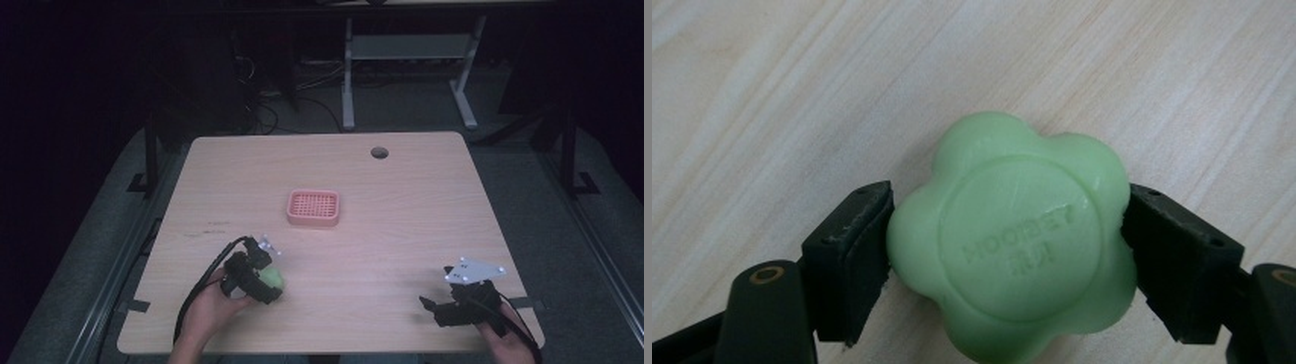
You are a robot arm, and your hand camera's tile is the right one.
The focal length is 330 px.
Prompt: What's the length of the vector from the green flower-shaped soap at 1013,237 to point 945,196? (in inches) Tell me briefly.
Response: About 0.6 inches apart.

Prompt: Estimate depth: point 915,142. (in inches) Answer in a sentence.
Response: That's 4.4 inches.

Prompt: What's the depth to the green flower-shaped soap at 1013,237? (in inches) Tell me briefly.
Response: 2.7 inches, roughly.

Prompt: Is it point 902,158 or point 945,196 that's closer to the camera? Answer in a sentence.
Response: Pretty sure it's point 945,196.

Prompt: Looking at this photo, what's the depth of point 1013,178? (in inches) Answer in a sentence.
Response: Point 1013,178 sits about 2.7 inches away.

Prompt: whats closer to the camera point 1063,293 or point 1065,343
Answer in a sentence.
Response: Point 1063,293 sits closer.

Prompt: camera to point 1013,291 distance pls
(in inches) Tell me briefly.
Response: Depth: 2.7 inches.

